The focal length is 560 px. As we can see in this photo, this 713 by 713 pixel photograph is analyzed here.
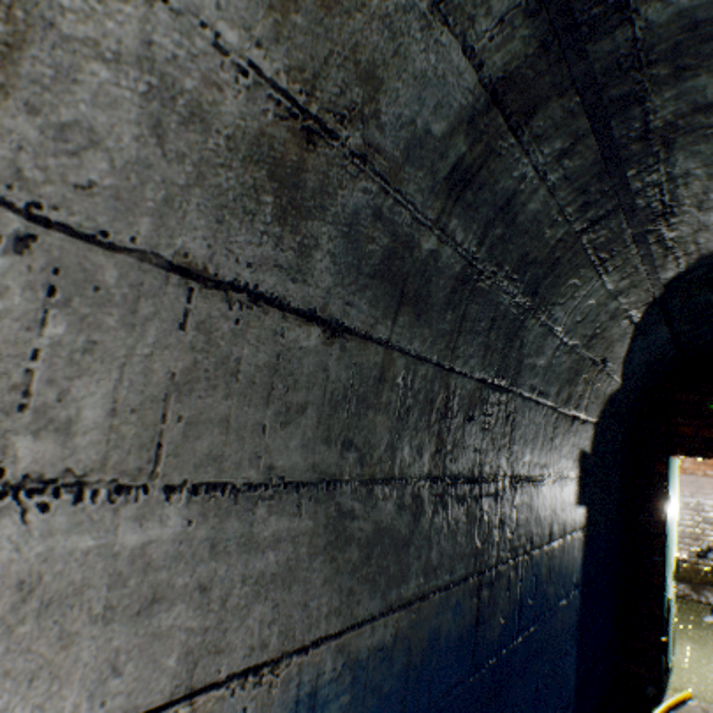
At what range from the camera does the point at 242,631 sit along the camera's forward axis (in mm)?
1039

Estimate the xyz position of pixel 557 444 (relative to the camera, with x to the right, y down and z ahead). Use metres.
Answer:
(1.04, 0.45, 2.80)

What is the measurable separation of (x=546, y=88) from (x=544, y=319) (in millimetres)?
1092

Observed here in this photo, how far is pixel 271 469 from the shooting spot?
43.0 inches

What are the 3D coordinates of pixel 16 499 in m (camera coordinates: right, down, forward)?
(-0.40, 0.17, 0.73)

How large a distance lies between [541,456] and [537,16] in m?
1.93

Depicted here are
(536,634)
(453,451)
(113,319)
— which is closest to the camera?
(113,319)

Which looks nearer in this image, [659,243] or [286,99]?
[286,99]

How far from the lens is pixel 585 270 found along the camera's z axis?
7.33 ft

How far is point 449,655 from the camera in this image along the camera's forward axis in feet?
5.82

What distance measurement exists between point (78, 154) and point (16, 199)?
9 centimetres

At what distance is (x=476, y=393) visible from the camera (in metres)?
1.88

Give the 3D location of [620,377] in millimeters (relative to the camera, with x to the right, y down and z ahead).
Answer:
(1867, 150, 3776)

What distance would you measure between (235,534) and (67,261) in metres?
0.53

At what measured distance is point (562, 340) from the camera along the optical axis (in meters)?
2.51

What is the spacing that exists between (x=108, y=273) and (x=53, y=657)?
0.50 metres

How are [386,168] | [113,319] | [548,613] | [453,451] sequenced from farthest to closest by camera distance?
[548,613]
[453,451]
[386,168]
[113,319]

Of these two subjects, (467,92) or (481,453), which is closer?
(467,92)

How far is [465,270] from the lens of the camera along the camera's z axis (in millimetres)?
1609

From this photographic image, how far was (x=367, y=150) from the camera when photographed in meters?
1.13

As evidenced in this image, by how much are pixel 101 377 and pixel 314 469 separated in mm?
510

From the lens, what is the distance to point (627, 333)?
127 inches

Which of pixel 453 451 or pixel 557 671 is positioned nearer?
pixel 453 451
